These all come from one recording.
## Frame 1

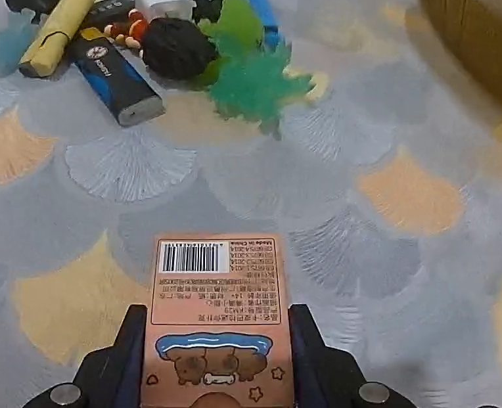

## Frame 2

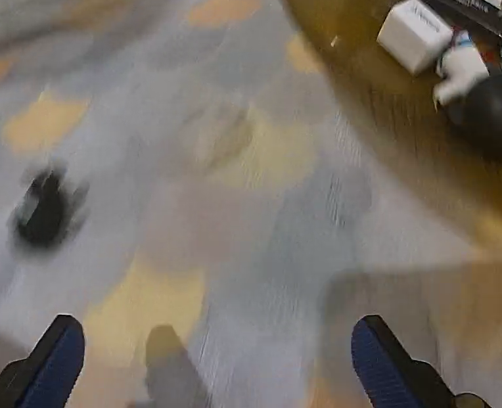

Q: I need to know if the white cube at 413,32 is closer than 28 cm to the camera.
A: yep
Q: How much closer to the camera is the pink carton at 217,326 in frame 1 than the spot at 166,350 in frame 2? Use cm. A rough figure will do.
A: 4
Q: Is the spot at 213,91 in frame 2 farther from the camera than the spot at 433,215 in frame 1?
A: yep
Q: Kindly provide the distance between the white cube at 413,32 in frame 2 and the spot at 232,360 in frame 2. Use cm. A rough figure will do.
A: 18
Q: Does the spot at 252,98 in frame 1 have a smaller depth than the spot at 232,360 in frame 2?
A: nope
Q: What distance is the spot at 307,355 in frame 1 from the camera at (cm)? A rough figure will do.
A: 9
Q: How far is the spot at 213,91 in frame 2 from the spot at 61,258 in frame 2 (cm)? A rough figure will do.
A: 12
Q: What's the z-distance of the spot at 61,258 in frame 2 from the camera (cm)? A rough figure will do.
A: 18
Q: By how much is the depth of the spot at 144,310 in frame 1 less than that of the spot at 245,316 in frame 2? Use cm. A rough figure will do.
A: 4
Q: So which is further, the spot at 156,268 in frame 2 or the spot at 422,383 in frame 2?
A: spot at 156,268 in frame 2
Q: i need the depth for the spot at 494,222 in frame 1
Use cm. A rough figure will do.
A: 17
